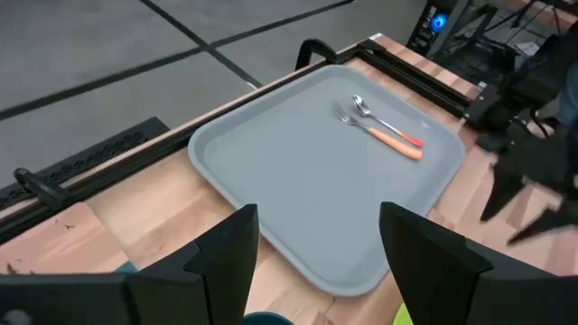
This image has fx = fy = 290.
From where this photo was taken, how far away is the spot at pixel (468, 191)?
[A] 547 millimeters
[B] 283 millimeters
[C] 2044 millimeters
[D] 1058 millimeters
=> [A]
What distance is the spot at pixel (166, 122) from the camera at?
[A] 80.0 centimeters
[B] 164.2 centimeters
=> [B]
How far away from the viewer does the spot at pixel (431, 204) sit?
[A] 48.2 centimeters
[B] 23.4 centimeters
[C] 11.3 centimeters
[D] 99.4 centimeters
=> [A]
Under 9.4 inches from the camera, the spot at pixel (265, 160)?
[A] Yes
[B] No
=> [B]
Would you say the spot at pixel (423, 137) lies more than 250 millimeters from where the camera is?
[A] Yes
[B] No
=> [A]
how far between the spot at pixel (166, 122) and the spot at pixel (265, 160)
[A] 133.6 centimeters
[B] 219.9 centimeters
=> [A]
